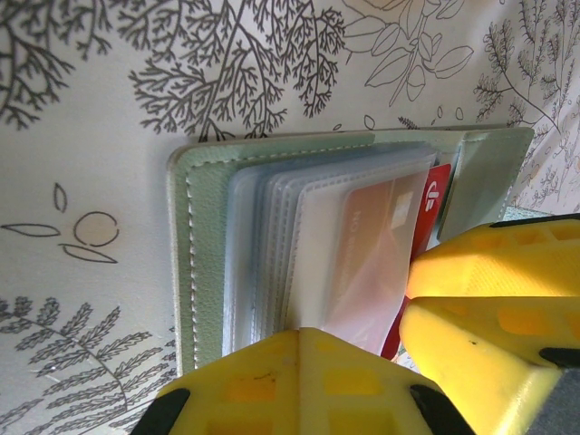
1. Determine whether a 3 inches forward translation of the gripper leaves the fingertips short of the point level with the red credit card @ (438, 178). Return a boolean.
False
2. Along the image's horizontal axis, which side of the card holder @ (202, 171) do the jaws fall on?
Right.
3. Relative to the red credit card @ (438, 178), is the card holder @ (202, 171) closer to or farther from the camera?
Closer.
